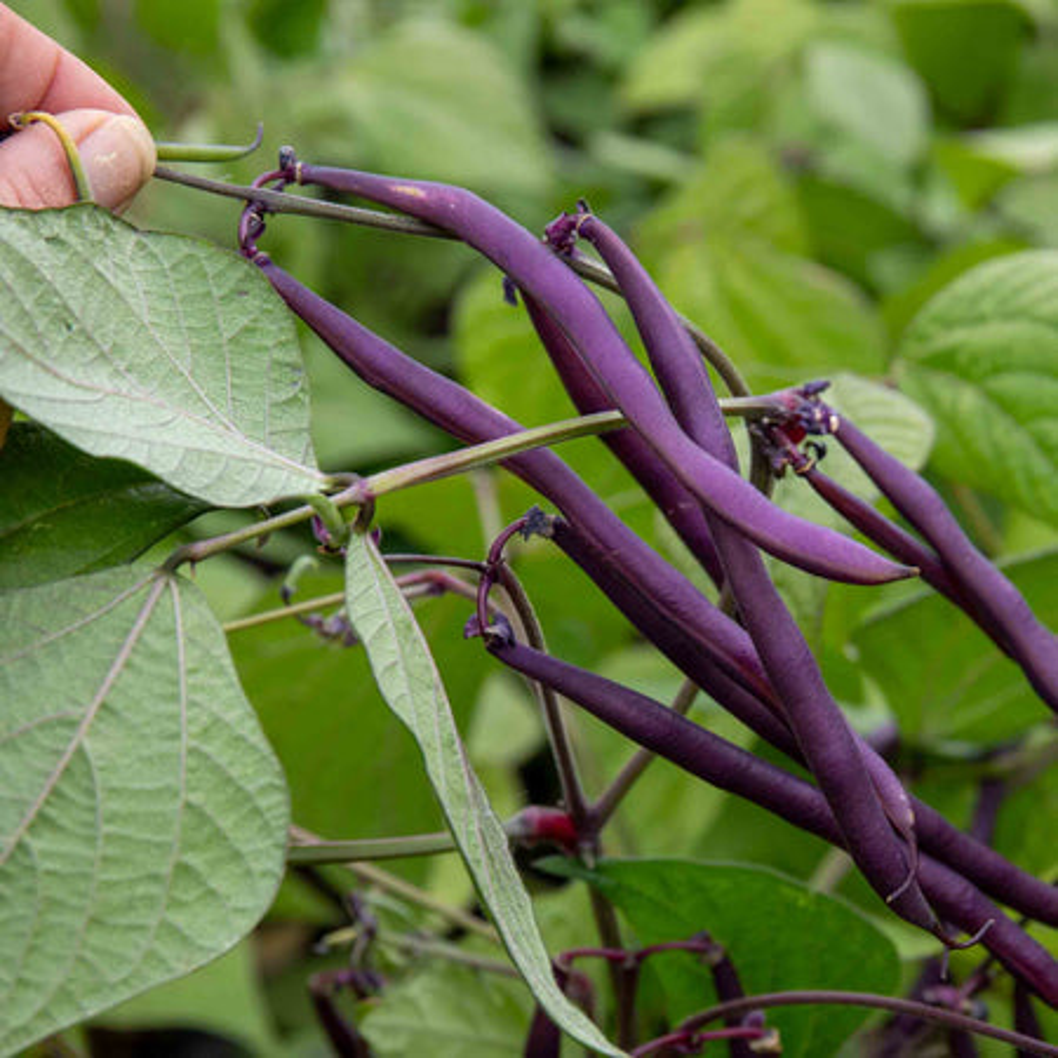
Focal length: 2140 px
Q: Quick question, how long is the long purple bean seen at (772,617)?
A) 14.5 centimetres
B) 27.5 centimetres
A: A
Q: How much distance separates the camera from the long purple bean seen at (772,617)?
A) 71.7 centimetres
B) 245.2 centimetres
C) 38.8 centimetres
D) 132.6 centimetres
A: C
